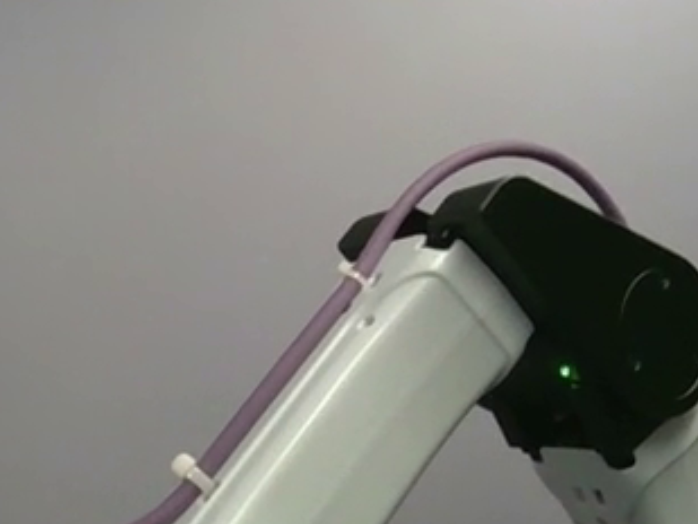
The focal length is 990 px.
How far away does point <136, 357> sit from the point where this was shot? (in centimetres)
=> The camera is 90.4 cm from point <136, 357>.
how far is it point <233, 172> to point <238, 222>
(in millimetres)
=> Looks like 44 mm.
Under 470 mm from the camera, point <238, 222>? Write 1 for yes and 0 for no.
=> 0
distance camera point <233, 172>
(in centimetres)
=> 87.7 cm from the camera.
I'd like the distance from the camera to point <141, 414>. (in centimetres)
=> Its depth is about 90.2 cm.
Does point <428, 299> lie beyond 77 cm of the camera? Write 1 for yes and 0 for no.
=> 0
